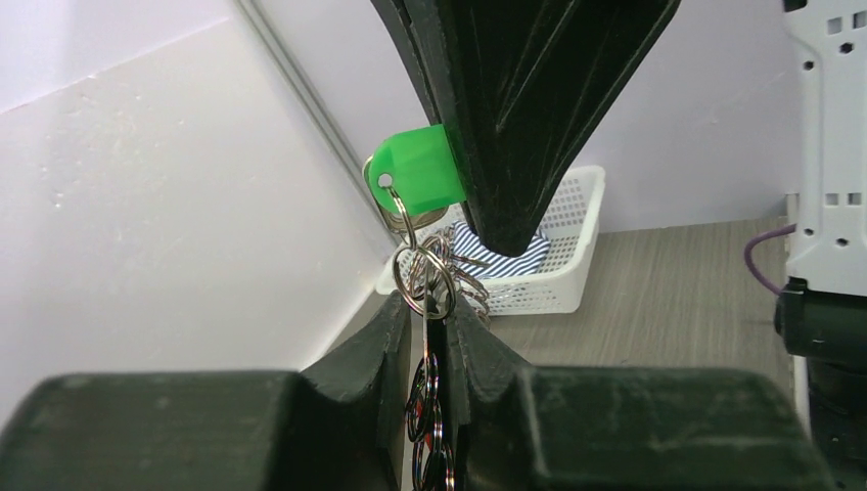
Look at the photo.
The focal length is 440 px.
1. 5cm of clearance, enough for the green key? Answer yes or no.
yes
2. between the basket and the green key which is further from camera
the basket
